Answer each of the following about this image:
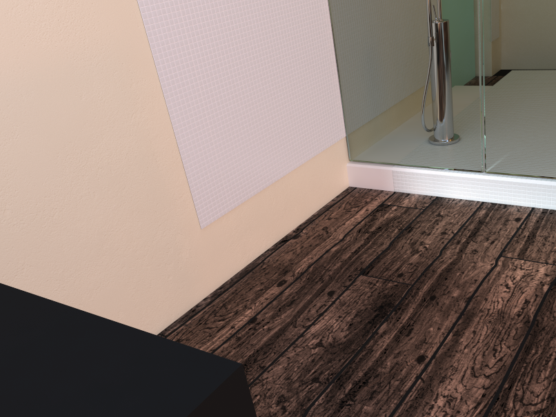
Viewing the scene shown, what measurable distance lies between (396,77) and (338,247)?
800 mm

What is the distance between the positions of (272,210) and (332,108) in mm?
609

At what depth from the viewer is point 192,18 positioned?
2.05 metres

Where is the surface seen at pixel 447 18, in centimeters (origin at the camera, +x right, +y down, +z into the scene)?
(67, -76, 242)

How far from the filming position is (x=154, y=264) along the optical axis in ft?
6.76

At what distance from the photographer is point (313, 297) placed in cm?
219

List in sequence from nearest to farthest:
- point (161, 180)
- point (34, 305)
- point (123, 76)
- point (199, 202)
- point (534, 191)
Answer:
1. point (34, 305)
2. point (123, 76)
3. point (161, 180)
4. point (199, 202)
5. point (534, 191)

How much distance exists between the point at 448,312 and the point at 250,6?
1.31m

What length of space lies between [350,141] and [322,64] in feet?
1.41

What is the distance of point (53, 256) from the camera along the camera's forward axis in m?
1.74

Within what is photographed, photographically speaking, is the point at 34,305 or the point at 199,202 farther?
the point at 199,202

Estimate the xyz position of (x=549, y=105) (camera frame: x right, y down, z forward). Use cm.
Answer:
(105, -40, 234)

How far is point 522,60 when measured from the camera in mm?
2324

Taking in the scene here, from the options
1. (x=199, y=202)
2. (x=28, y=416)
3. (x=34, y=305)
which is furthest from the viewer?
(x=199, y=202)

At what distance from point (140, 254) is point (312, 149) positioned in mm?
1040

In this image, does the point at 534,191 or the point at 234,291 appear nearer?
the point at 234,291

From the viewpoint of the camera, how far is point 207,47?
2.12 meters

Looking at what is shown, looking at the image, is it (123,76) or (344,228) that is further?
(344,228)

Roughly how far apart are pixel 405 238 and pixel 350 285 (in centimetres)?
40

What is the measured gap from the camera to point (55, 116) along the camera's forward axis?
168 cm

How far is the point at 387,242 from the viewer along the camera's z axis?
247 centimetres

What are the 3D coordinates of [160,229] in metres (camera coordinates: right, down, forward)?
(-0.39, 0.07, 2.06)

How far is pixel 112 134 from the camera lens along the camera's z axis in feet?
6.05
